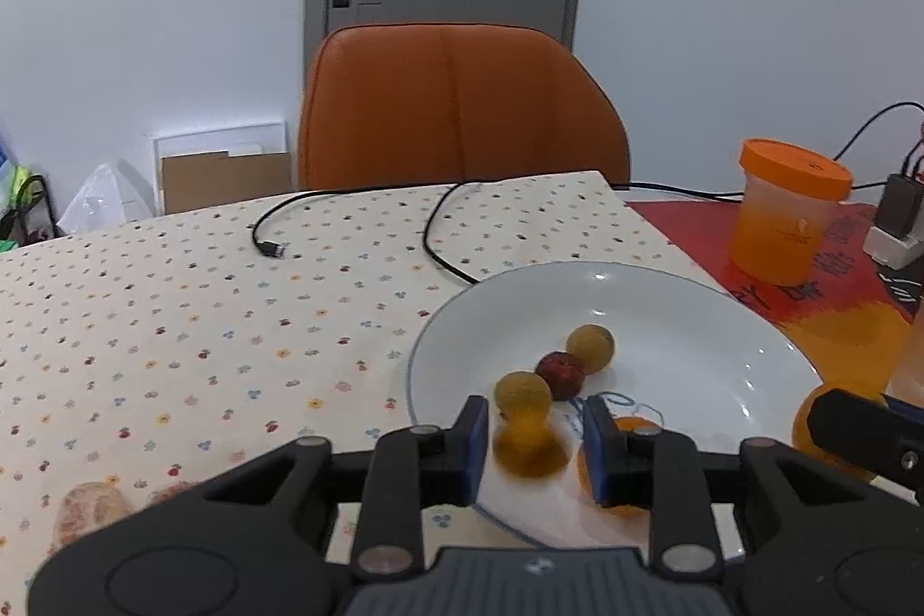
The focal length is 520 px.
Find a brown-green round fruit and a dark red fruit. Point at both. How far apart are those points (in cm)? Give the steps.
Brown-green round fruit: at (591, 343), depth ≈ 27.0 cm
Dark red fruit: at (564, 374), depth ≈ 25.0 cm
Offset across the image ≈ 2.0 cm
Depth offset = 27.0 - 25.0 = 2.0 cm
Total distance = √(offset across the image² + depth offset²) = √(2.0² + 2.0²) = 2.8 cm
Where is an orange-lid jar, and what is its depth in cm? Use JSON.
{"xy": [792, 186], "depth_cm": 36.2}
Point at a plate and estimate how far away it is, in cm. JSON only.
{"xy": [700, 365], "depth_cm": 28.8}
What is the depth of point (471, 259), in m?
0.39
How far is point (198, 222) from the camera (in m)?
0.40
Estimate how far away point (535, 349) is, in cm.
28.3
